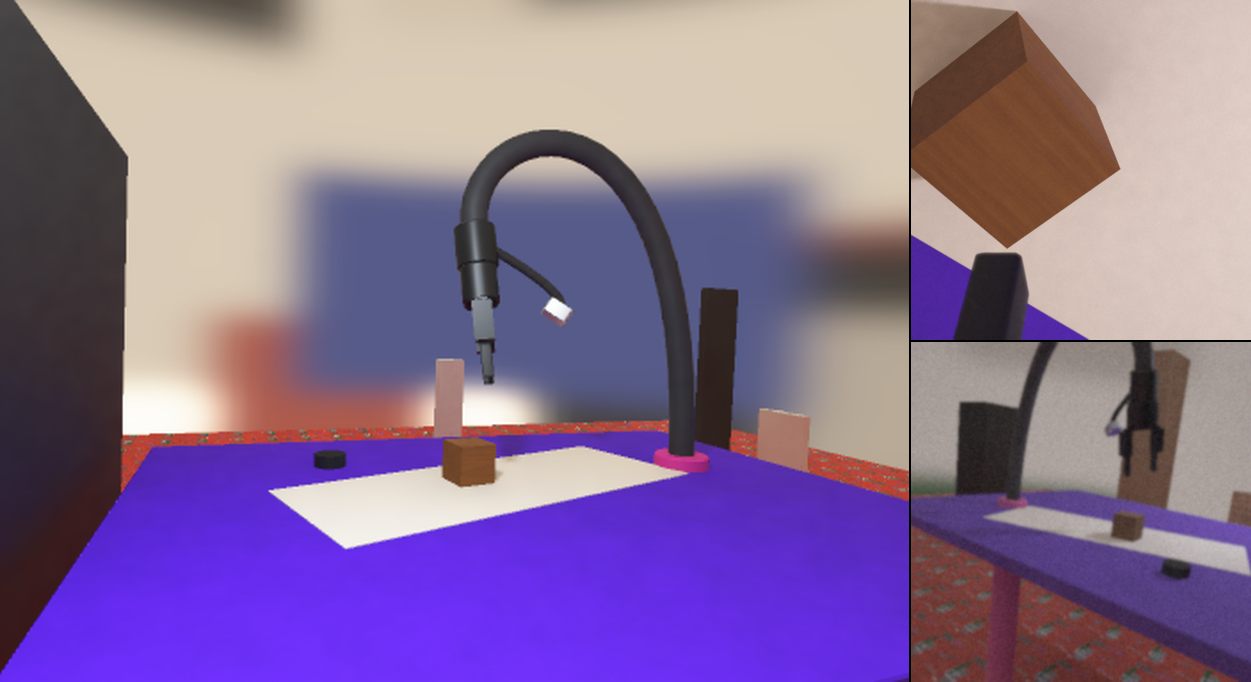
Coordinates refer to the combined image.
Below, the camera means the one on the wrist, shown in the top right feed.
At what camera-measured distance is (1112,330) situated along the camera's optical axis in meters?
0.36

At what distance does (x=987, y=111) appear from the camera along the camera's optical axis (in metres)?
0.20

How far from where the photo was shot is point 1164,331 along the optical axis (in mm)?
366

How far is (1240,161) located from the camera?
0.30 metres

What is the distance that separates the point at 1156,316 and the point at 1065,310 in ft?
0.20

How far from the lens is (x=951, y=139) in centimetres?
20.6

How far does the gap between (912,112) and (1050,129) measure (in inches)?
2.51

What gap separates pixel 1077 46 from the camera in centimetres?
25.5

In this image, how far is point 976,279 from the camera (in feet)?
0.39

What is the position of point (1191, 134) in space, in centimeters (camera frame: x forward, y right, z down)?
(28.9, 5.7, -1.8)

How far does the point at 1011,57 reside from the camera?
20.8 centimetres

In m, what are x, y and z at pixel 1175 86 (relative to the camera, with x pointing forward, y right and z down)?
(0.273, 0.046, -0.041)

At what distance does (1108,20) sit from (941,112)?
86 mm

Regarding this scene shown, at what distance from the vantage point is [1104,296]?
34.1 centimetres

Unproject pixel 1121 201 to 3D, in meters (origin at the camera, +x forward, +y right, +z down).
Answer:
(0.305, 0.022, 0.017)

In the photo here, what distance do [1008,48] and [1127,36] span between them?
6.4 centimetres
